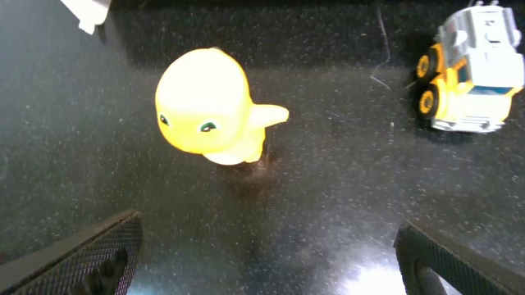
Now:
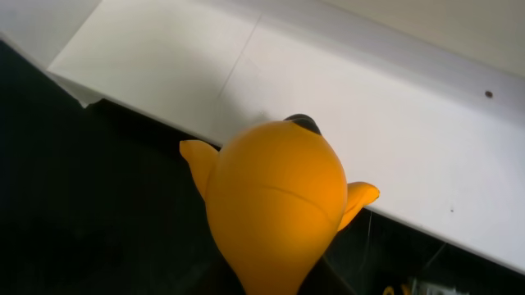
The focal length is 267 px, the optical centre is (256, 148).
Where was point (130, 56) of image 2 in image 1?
out of view
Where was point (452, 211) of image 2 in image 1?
out of view
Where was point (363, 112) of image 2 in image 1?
out of view
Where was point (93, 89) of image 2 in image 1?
out of view
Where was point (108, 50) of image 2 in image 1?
out of view
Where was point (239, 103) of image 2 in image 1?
out of view
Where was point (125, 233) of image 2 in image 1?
hidden
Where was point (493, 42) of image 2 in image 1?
out of view
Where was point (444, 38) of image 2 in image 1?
out of view
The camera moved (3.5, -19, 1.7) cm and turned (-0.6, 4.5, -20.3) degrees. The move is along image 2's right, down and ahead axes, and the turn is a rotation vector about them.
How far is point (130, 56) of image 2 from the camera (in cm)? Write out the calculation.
Match in image 1: out of view, so can't triangulate
Estimated depth ≈ 25.6 cm
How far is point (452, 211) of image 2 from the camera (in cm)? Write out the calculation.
Match in image 1: out of view, so can't triangulate
Estimated depth ≈ 23.5 cm
